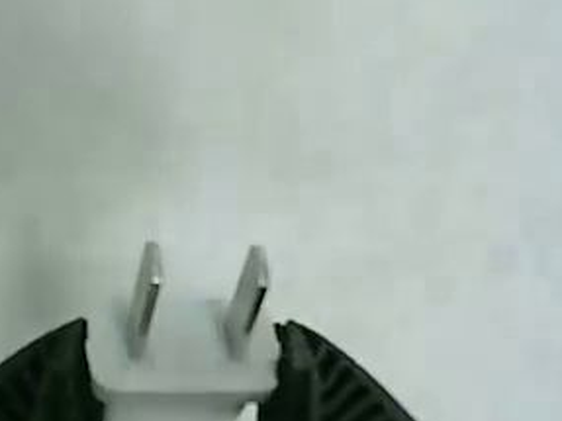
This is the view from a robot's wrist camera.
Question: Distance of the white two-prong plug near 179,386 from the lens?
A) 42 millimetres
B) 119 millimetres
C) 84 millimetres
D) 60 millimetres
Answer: B

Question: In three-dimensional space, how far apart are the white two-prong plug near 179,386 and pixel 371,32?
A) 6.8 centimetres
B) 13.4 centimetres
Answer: A

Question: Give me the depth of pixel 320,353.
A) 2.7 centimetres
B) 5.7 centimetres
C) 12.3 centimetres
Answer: C

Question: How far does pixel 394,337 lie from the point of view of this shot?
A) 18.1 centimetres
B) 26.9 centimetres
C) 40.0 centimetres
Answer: A

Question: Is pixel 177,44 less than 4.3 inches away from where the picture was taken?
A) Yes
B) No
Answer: B

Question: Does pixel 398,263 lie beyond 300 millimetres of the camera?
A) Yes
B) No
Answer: B

